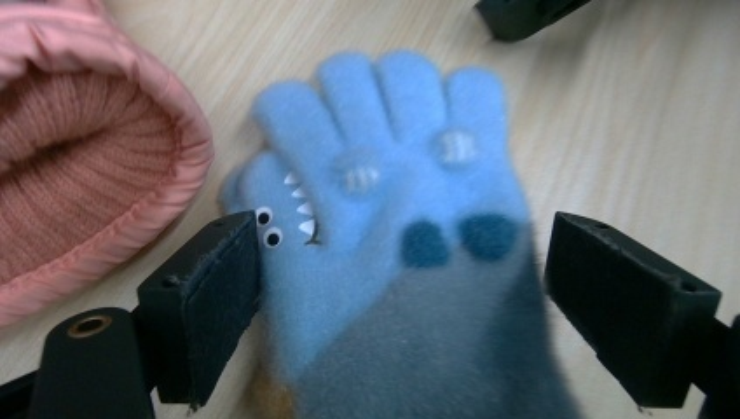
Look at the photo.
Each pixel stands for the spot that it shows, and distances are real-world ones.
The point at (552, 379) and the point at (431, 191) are 2.1 inches apart.
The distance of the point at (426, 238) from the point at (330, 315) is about 1.1 inches.
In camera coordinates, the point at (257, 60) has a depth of 5.3 inches.
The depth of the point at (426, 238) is 3.6 inches.
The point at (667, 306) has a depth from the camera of 2.4 inches.
